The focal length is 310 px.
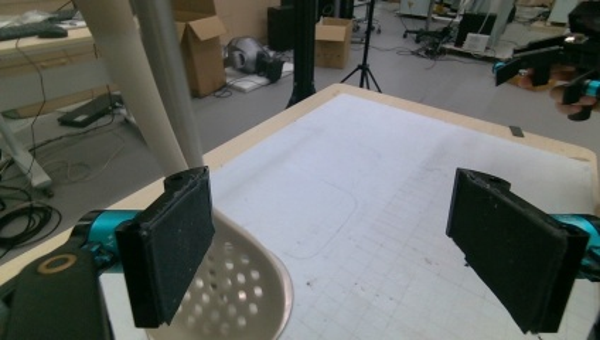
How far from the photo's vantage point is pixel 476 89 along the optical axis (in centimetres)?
253.6

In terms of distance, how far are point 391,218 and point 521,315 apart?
0.360 m

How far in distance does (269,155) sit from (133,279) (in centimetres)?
47.7

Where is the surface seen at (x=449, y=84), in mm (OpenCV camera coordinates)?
(1279, -734, 2623)

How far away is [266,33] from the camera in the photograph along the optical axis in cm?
324.2

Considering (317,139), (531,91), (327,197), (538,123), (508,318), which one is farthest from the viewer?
(531,91)

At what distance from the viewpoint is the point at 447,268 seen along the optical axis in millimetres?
356

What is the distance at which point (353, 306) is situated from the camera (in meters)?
0.317

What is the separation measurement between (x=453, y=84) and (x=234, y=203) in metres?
2.715

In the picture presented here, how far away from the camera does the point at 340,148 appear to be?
0.561 meters

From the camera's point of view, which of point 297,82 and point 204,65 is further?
point 204,65

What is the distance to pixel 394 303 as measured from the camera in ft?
1.050

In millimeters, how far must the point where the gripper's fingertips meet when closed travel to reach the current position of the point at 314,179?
373

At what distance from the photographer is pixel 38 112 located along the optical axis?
6.579 ft

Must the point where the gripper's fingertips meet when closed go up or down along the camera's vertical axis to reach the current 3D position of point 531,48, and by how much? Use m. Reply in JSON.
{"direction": "up", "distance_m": 0.164}

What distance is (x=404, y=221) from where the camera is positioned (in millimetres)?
414

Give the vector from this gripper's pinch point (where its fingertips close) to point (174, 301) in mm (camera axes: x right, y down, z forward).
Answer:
(-39, 23, -42)

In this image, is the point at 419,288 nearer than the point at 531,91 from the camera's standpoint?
Yes

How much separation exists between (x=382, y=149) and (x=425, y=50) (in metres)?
3.293

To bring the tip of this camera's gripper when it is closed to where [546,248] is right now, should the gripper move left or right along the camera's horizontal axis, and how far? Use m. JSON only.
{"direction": "right", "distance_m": 0.040}

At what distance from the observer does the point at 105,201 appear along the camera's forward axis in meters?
1.368

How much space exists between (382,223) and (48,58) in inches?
76.18

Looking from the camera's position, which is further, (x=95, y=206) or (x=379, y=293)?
(x=95, y=206)

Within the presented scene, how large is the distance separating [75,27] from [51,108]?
1.082 meters

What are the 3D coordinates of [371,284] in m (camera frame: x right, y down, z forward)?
(0.079, 0.126, 0.338)

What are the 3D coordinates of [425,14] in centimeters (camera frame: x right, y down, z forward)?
(183.4, -227.3, 447.6)

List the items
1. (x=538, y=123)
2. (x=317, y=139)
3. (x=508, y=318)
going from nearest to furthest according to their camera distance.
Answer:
(x=508, y=318), (x=317, y=139), (x=538, y=123)
